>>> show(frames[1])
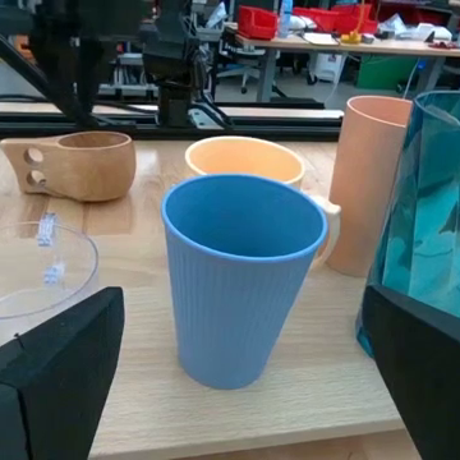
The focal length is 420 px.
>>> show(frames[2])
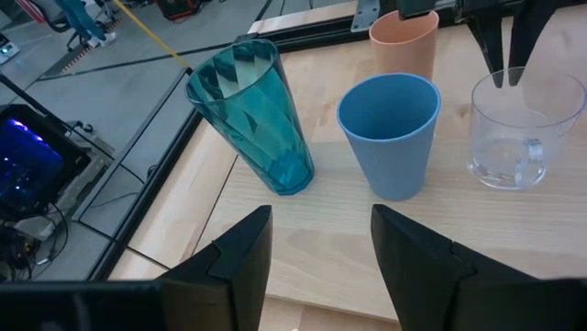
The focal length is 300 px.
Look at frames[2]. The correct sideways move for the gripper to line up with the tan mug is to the right.
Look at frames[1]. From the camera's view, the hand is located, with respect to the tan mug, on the right.
